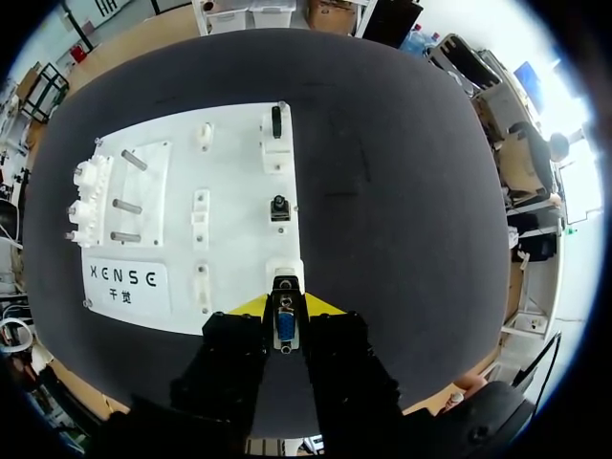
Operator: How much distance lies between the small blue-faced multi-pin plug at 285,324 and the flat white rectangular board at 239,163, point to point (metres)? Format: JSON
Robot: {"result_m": 0.16}
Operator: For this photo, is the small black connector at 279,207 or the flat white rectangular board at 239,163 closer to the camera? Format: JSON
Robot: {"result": "small black connector"}
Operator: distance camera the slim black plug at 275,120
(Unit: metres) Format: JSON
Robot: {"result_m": 0.16}
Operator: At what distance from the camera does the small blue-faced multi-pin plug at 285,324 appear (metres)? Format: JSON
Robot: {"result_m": 0.10}
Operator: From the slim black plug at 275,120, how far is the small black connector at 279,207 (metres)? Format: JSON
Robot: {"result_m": 0.08}
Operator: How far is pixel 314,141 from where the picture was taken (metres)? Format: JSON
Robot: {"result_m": 0.21}
